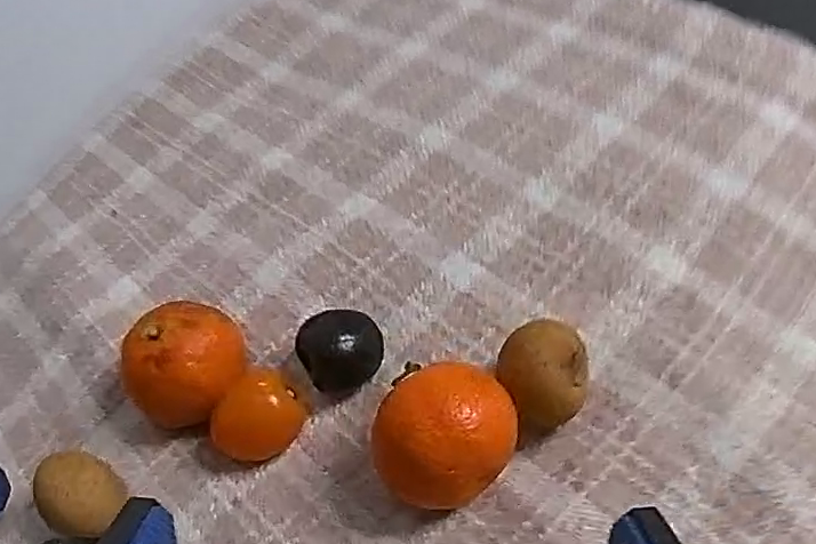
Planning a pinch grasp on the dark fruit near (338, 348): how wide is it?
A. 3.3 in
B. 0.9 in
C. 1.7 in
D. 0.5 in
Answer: B
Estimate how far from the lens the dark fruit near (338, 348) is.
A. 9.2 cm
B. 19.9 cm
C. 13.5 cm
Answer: B
